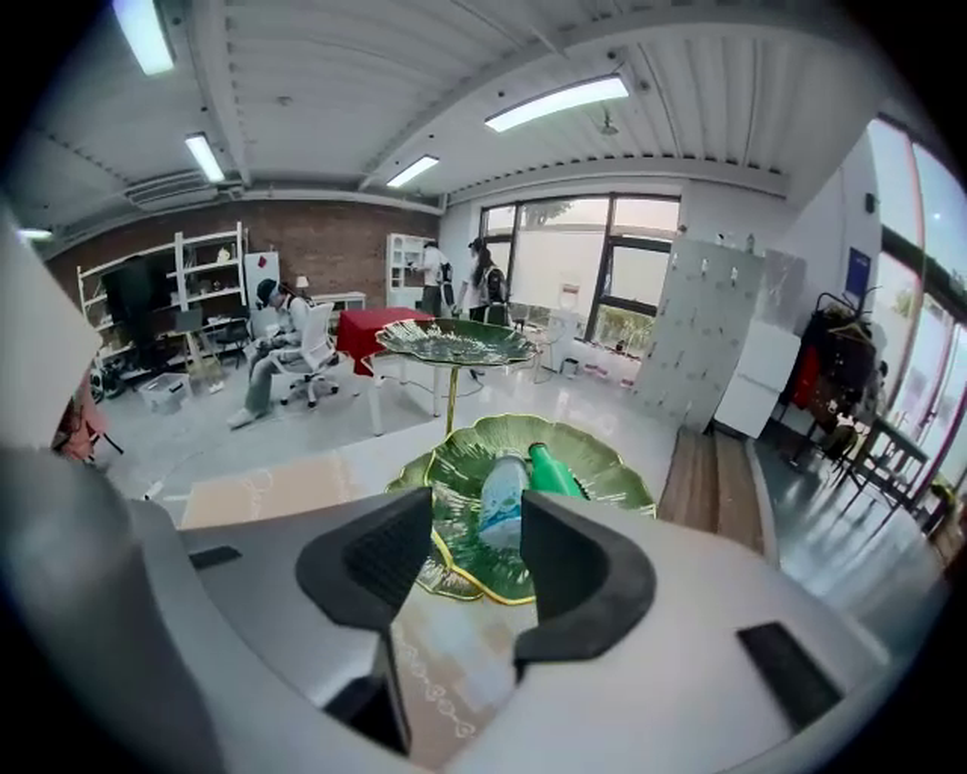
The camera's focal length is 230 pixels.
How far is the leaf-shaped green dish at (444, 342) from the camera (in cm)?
25.7
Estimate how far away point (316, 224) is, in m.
3.159
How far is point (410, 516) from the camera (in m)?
0.080
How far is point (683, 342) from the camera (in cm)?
177.2
